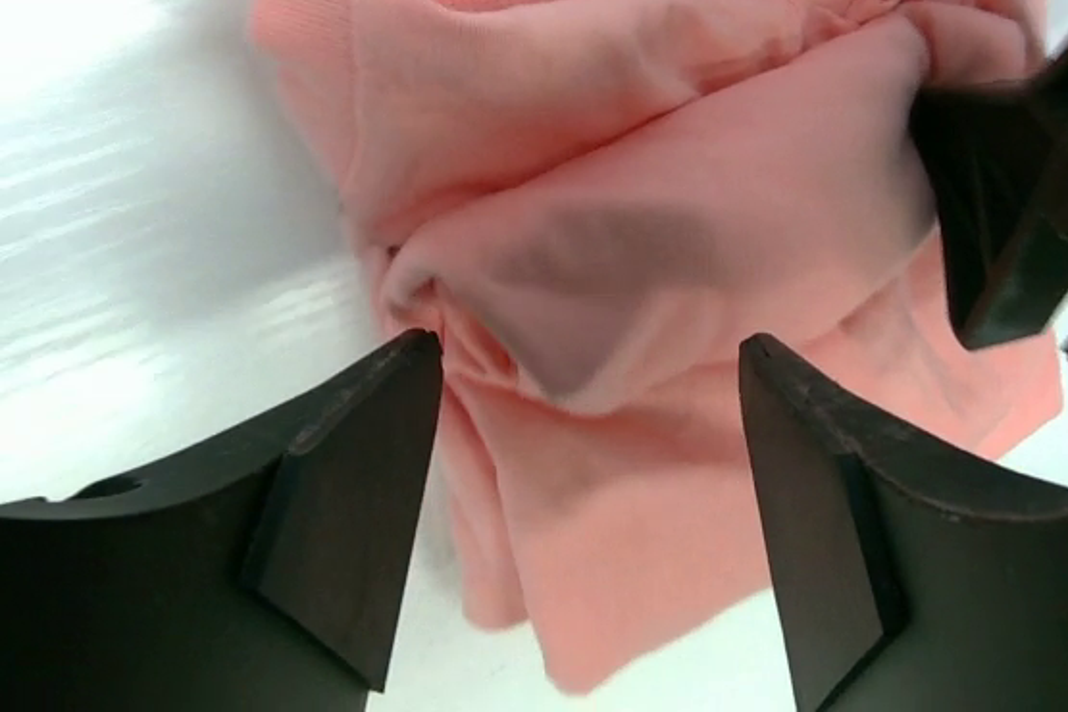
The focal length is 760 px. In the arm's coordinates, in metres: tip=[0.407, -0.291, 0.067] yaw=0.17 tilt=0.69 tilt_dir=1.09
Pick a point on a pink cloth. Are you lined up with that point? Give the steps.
Pink cloth: at (605, 120)
Where the gripper would land, going straight down: (570, 322)
Gap right in the picture: about 0.018 m
Gap up in the picture: about 0.039 m
Picture right, in the arm's axes = (cos(yaw), sin(yaw)) = (cos(0.17), sin(0.17)) = (0.986, 0.169)
Picture up, in the arm's axes = (-sin(yaw), cos(yaw)) = (-0.169, 0.986)
Move = gap right * picture right + gap up * picture up = 0.018 * (0.986, 0.169) + 0.039 * (-0.169, 0.986) = (0.011, 0.041) m
New position = tip + move = (0.407, -0.291) + (0.011, 0.041) = (0.418, -0.250) m
Length of the move = sqrt(0.011^2 + 0.041^2) = 0.042 m
Lined up (within 0.02 m)? 0.042 >= 0.02, so no
